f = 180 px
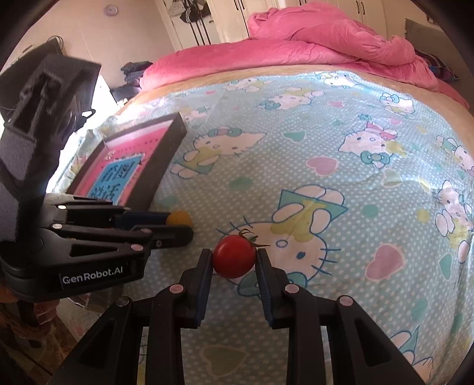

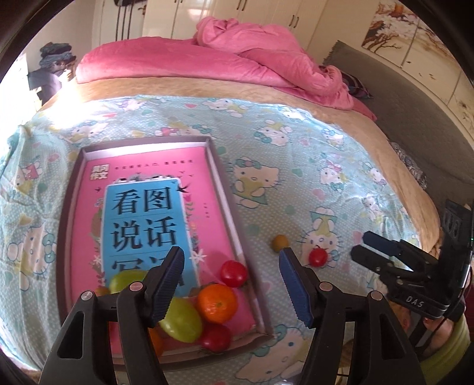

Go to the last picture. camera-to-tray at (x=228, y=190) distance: 24 cm
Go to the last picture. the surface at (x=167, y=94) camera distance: 41 cm
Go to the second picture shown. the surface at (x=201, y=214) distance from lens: 24 cm
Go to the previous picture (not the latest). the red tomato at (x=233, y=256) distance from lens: 11 cm
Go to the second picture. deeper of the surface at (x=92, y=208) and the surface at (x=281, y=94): The surface at (x=281, y=94)
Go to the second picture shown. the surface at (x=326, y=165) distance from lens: 40 cm
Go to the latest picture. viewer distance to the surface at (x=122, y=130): 30 cm
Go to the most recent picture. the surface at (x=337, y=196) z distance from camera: 35 cm
